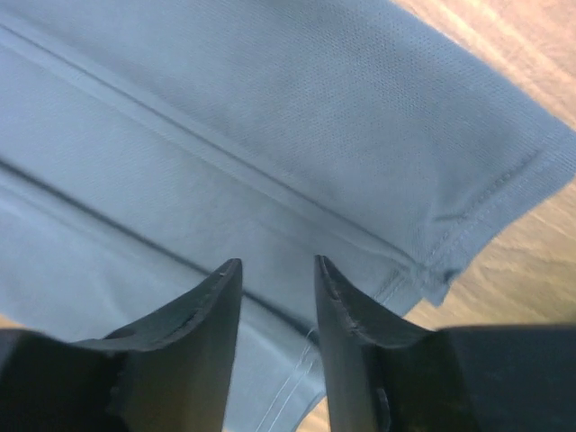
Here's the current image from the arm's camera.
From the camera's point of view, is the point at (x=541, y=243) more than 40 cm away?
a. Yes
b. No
b. No
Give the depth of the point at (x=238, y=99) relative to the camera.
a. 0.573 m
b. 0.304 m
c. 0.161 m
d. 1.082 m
c. 0.161 m
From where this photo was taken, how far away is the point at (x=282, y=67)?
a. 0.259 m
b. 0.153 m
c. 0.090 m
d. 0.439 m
b. 0.153 m
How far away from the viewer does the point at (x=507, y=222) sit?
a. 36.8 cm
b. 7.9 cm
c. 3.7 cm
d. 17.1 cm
d. 17.1 cm
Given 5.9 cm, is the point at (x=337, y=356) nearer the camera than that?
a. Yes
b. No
b. No
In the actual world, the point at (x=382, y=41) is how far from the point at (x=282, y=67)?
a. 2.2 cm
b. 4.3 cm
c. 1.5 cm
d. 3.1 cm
b. 4.3 cm
